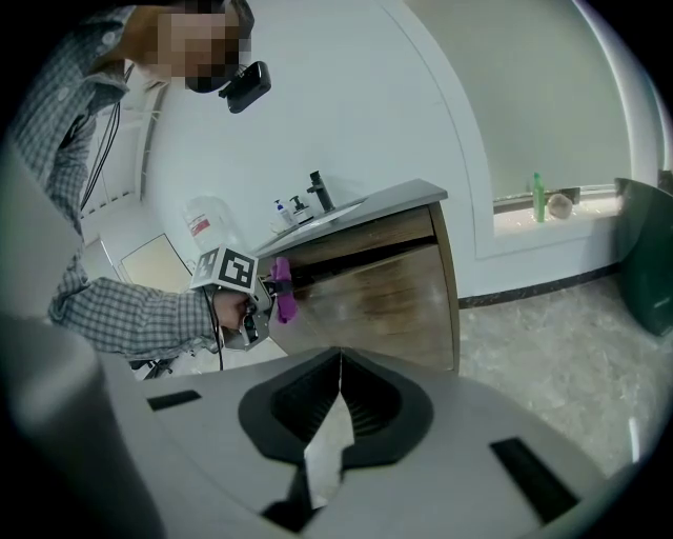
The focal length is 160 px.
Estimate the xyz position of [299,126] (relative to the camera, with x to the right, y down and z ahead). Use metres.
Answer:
(-0.185, -0.680, 0.593)

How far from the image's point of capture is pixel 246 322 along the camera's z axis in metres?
0.240

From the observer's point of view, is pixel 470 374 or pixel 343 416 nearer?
pixel 470 374

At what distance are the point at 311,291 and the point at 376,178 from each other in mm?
569

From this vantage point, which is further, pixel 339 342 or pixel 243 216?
pixel 243 216

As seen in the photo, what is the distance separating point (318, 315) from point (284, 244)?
21.1 cm

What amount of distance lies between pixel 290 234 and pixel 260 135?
601 mm

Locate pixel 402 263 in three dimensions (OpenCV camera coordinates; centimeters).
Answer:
(12.2, -1.1, 28.7)

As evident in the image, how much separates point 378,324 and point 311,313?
18.3 centimetres

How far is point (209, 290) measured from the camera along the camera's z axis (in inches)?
7.54

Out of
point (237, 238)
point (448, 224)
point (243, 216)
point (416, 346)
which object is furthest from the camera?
point (237, 238)

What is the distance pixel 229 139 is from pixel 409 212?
46.68 inches

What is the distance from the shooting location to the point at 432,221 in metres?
0.235

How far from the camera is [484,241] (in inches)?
23.29

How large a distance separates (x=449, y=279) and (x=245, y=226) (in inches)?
49.63

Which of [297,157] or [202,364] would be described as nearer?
[297,157]

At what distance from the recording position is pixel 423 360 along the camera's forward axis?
0.423m

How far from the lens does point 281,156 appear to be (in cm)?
70.3

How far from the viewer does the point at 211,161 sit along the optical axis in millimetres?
847

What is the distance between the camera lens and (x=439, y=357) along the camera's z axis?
40.2 centimetres

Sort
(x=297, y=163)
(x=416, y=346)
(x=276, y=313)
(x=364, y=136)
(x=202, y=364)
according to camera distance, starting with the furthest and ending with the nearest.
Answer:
(x=202, y=364) → (x=297, y=163) → (x=364, y=136) → (x=416, y=346) → (x=276, y=313)

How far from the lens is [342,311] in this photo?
392 mm

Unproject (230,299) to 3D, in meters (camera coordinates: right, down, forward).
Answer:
(-0.167, 0.047, 0.216)
